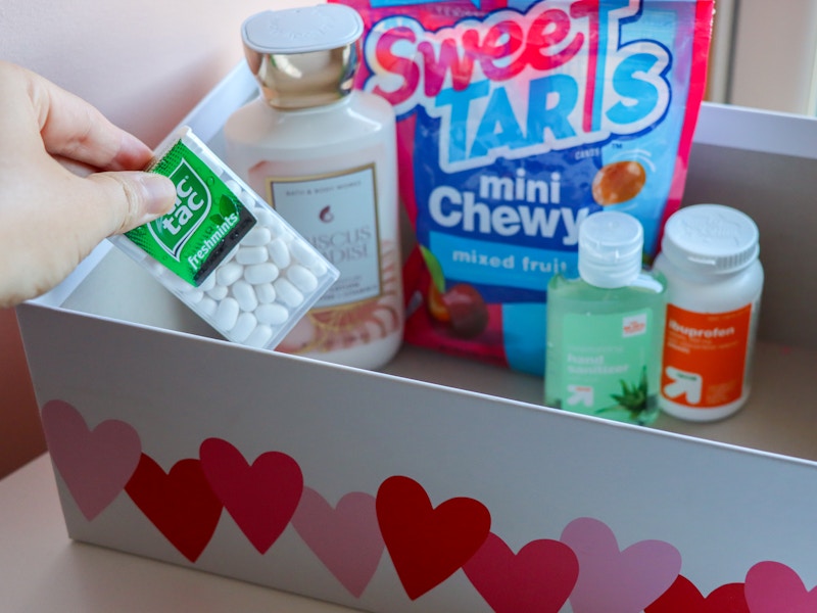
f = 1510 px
**Question:** Could a parallel gripper set to 50 mm close around the hand sanitizer label near (609, 366)?
**Answer:** yes

**Question:** What does the pink heart near (90, 456) measure across? Measure in millimeters.
**Answer:** about 46 mm

**Question:** Which is nearer to us in this shot, the red heart near (428, 532) or the white lotion bottle label near (336, 227)?
**Answer:** the red heart

**Question:** For a two-finger grasp, how wide is the white child-proof cap near (710, 239)? Measure in millimeters.
**Answer:** about 40 mm

**Question:** The red heart near (428, 532): how wide? Measure in millimeters.
**Answer:** about 42 mm

